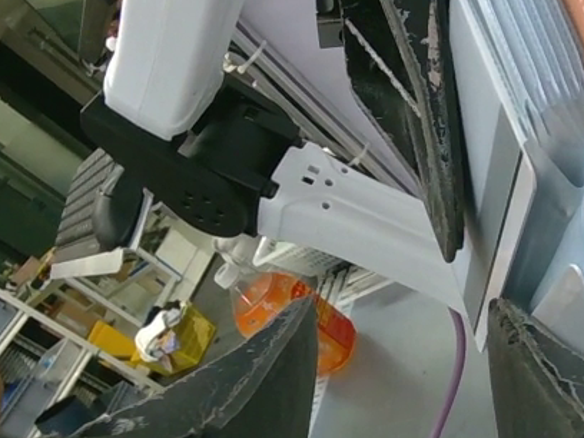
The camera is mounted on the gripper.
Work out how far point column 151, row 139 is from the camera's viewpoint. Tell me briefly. 41.9 cm.
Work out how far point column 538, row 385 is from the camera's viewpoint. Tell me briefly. The camera is 8.4 cm from point column 538, row 385.
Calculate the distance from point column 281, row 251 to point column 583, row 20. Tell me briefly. It's about 94.0 cm.
